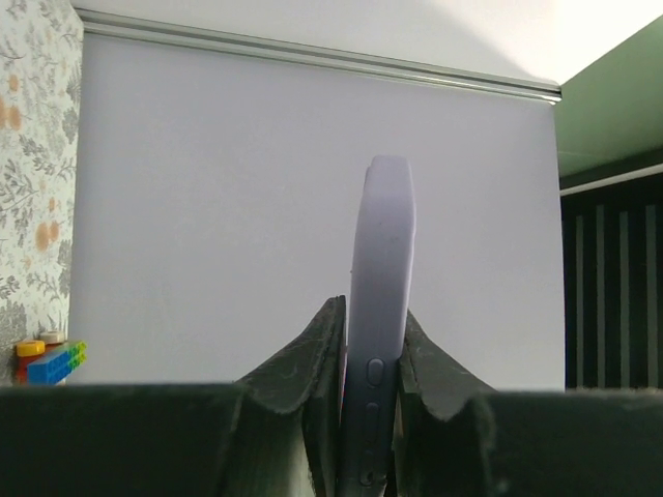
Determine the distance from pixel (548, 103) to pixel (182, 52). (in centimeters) ~76.4 centimeters
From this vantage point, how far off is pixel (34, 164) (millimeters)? ~601 millimeters
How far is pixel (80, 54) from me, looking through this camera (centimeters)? ~75.2 centimeters
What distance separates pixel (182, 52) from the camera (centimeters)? ~82.3 centimeters
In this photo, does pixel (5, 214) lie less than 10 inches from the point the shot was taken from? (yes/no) no
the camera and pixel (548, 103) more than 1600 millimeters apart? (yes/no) no
